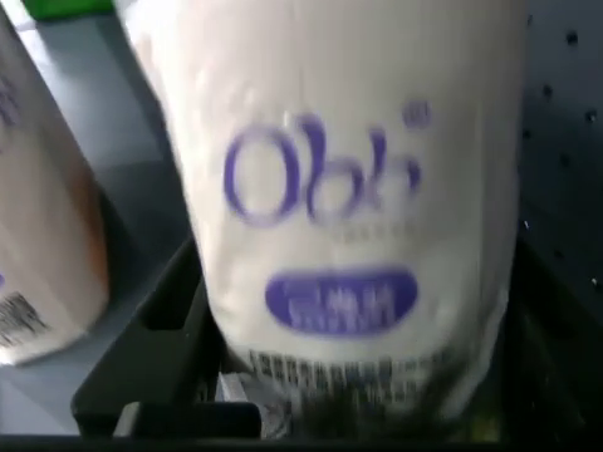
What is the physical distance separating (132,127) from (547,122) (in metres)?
0.31

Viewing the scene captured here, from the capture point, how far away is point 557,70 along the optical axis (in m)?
0.20

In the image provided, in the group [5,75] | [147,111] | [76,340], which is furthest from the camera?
[147,111]

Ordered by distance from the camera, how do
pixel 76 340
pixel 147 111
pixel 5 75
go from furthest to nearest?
pixel 147 111 → pixel 76 340 → pixel 5 75

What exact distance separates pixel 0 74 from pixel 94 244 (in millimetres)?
102

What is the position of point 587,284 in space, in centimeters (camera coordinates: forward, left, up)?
(22.1, -15.9, -3.3)

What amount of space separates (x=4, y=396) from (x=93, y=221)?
0.10m

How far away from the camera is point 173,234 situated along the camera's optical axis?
0.881 feet

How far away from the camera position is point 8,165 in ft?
0.55

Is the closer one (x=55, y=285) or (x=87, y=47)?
(x=55, y=285)

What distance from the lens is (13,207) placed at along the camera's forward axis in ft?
0.58

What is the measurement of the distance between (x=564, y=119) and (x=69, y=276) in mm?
265

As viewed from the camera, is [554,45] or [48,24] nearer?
[554,45]

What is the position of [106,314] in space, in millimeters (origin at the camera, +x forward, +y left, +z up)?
(240, 112, -51)

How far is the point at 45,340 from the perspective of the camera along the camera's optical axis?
0.22 meters

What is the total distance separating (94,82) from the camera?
403 millimetres

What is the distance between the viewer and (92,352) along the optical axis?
0.23m

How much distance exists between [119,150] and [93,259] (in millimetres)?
131

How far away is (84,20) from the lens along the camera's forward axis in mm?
496

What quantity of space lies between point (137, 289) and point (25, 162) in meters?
0.10

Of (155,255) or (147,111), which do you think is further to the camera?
(147,111)

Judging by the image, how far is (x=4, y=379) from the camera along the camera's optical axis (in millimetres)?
219

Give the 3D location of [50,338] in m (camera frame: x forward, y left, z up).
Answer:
(0.218, 0.131, -0.059)
